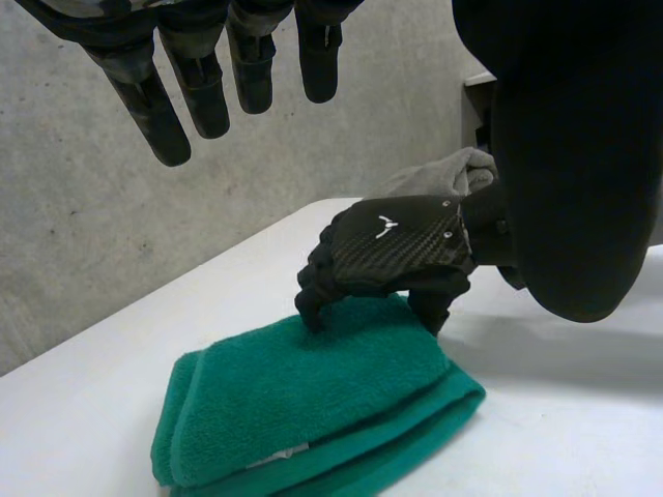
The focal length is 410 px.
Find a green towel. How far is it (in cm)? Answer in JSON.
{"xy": [367, 390], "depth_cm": 27.0}
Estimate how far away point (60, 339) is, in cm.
59.4
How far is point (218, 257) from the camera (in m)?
0.78
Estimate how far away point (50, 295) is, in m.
0.58
